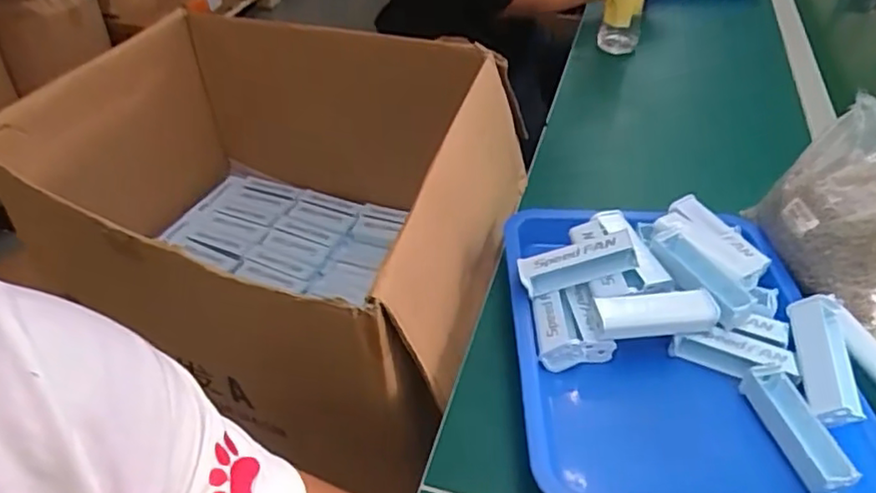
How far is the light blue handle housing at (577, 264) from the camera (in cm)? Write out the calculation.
Edge pixels: (520, 281), (633, 247)
Actual size ≈ 10.4 cm
Apparent size = sqrt((633 - 520)^2 + (281 - 247)^2) = 118 px
Focal length ≈ 650 px
Depth = focal length * actual size / apparent size = 650 * 10.4 / 118 = 57.3 cm
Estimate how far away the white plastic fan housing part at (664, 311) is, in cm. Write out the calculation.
Edge pixels: (596, 318), (720, 309)
Actual size ≈ 10.4 cm
Apparent size = sqrt((720 - 596)^2 + (318 - 309)^2) = 124 px
Depth = focal length * actual size / apparent size = 650 * 10.4 / 124 = 54.5 cm
